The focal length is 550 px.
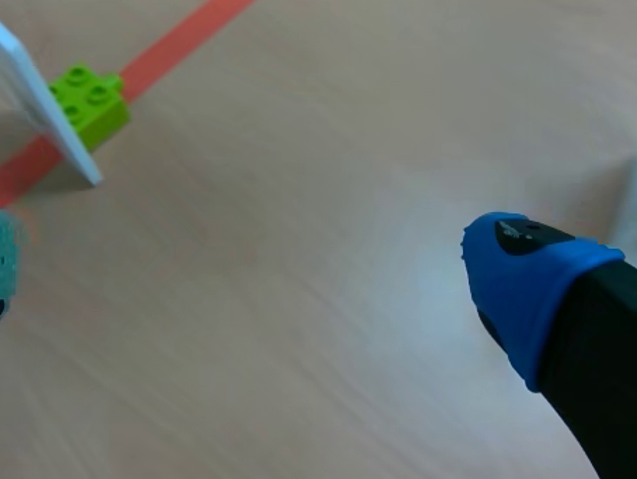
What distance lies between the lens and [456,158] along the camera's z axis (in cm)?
27.4

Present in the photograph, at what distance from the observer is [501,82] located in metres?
0.290

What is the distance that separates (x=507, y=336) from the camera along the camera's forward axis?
99 millimetres

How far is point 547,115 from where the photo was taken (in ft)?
0.931

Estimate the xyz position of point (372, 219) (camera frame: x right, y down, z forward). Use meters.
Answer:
(0.025, -0.009, 0.262)

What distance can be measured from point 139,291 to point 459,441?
0.152 meters

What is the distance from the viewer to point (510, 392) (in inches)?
9.35

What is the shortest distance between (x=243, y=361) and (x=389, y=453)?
71 millimetres

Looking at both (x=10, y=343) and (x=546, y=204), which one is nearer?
(x=10, y=343)

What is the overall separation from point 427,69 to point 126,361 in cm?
20.9

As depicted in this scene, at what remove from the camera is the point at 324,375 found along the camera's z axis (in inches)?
9.36

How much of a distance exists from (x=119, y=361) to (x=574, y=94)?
26.0 centimetres

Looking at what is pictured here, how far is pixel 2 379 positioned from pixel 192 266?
95mm

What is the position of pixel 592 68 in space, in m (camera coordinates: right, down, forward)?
(0.146, -0.091, 0.294)

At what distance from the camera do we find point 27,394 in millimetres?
231

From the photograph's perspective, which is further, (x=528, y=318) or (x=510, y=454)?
(x=510, y=454)

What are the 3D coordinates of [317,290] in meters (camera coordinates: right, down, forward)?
(-0.001, 0.023, 0.250)

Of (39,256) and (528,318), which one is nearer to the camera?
(528,318)

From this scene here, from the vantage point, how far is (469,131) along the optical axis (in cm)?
27.9

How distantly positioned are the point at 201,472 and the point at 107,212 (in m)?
0.126

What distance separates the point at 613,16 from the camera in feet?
1.006

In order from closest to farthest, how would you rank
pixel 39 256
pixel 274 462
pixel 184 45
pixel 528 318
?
pixel 528 318 → pixel 274 462 → pixel 39 256 → pixel 184 45

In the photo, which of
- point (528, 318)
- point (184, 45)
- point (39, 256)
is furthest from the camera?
point (184, 45)
